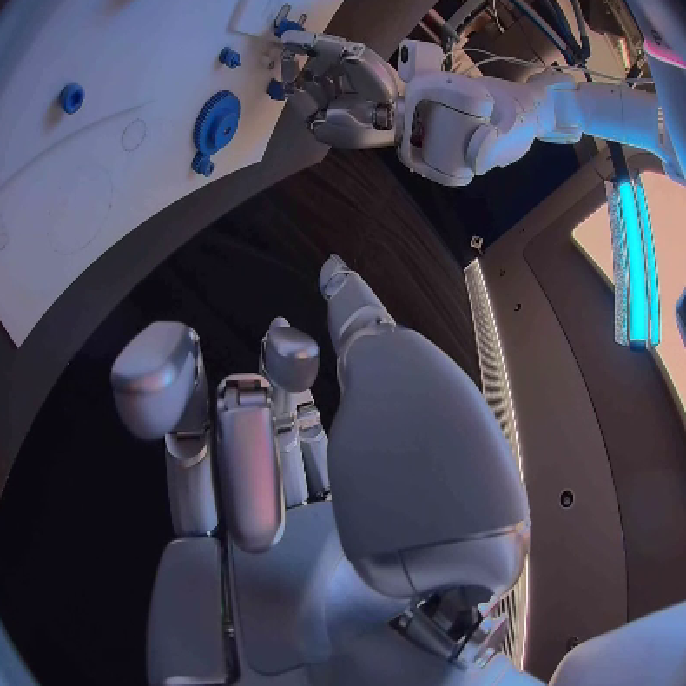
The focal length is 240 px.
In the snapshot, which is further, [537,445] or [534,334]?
[534,334]

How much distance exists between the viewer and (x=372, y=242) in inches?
60.70

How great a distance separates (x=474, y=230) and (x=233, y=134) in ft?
10.76

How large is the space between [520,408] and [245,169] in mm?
1899

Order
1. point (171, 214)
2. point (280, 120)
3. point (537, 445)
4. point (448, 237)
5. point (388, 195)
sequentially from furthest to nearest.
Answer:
point (448, 237), point (388, 195), point (537, 445), point (280, 120), point (171, 214)

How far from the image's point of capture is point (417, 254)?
2.02m

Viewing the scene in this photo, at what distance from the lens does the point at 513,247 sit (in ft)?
7.59

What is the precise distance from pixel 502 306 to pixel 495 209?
4.009ft

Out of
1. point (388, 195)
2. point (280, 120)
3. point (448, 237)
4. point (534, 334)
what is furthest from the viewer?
point (448, 237)

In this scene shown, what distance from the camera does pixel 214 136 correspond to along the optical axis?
0.19 m

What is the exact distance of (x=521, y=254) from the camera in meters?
2.14

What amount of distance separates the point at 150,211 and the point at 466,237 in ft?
10.96

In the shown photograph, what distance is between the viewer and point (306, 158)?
22.53 inches

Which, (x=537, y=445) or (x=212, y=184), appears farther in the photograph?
(x=537, y=445)

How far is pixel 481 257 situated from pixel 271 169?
3188mm

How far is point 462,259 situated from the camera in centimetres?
290.3

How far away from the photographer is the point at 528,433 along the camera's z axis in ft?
4.08

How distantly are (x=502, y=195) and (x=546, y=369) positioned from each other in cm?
203.5

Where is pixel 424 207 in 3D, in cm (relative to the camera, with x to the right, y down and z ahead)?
(104.7, -141.9, 276.8)

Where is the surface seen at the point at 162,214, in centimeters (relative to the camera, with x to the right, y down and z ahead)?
(-21.7, -12.8, 22.0)

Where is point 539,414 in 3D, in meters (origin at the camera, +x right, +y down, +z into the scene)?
(1.344, 0.368, 1.238)

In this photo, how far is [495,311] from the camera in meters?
2.12

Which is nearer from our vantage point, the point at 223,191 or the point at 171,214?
the point at 171,214
